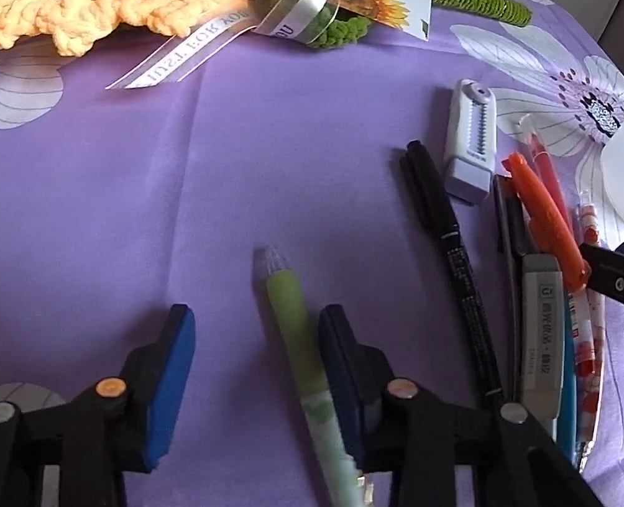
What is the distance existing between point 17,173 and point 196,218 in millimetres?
100

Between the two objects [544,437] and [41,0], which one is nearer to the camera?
[544,437]

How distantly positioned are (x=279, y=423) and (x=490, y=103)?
181 mm

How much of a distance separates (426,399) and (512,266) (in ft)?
0.291

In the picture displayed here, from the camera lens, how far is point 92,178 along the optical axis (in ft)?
0.475

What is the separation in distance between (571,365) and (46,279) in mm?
212

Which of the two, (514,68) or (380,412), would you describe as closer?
(380,412)

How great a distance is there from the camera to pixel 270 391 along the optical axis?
11.9 centimetres

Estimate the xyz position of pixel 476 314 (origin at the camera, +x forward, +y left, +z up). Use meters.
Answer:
(0.132, -0.061, -0.023)

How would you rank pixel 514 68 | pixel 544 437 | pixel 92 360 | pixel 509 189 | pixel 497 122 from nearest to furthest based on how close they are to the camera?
pixel 544 437 < pixel 92 360 < pixel 509 189 < pixel 497 122 < pixel 514 68

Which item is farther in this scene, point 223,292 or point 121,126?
point 121,126

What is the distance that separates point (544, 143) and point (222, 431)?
8.22 inches

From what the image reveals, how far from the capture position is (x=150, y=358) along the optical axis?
89 mm

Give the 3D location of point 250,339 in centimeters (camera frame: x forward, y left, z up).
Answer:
(12.5, 2.0, -2.9)

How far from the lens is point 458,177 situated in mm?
154

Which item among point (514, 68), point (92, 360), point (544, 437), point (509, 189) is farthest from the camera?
point (514, 68)

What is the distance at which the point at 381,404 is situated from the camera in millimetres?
79

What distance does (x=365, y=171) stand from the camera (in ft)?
0.532

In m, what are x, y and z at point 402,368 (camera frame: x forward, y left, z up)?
(0.127, -0.032, -0.040)

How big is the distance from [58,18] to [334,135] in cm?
15.0

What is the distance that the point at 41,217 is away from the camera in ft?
0.437

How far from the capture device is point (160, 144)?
15.7cm

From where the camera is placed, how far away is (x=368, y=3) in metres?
0.187
